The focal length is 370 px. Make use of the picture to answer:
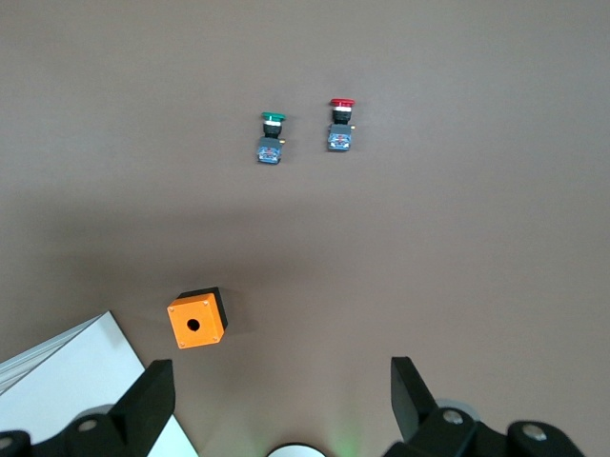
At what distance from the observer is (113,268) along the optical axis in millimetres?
663

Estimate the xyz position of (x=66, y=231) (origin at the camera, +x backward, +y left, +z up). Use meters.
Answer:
(-0.651, 0.429, -0.003)

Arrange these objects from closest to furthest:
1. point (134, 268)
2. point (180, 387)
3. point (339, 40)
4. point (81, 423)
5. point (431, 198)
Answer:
point (81, 423) → point (339, 40) → point (431, 198) → point (134, 268) → point (180, 387)

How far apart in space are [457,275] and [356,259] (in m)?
0.180

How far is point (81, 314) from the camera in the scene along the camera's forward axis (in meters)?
0.683

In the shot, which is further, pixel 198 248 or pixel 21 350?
pixel 21 350

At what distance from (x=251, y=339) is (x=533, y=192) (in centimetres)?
55.4

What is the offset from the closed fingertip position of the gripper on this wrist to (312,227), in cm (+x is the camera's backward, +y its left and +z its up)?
(-47.1, -1.9, 6.5)

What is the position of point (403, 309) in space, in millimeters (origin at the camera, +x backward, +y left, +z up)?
(-661, -173, -144)

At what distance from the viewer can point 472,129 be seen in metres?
0.592

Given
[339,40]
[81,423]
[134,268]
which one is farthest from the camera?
[134,268]

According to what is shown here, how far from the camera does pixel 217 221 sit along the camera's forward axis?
2.096ft

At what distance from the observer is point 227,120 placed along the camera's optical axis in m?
0.603

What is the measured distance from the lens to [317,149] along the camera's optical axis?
607 millimetres

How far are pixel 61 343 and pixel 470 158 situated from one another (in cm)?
74.8

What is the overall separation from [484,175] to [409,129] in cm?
14.8

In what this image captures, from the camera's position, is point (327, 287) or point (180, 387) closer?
point (327, 287)

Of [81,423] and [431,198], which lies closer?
[81,423]

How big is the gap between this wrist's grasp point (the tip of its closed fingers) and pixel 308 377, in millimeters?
576

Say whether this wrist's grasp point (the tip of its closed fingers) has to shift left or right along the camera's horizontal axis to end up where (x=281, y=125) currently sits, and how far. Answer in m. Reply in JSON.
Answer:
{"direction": "left", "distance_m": 0.030}

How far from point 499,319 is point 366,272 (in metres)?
0.257

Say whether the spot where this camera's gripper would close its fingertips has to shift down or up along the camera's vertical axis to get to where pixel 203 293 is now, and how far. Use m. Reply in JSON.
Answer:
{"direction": "down", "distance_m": 0.052}

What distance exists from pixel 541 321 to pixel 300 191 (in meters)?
0.491

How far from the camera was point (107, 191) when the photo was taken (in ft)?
2.081

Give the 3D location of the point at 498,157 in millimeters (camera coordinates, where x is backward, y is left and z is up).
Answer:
(-600, -312, 119)

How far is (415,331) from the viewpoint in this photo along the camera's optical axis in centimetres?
66.9

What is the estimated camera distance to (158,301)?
2.207 feet
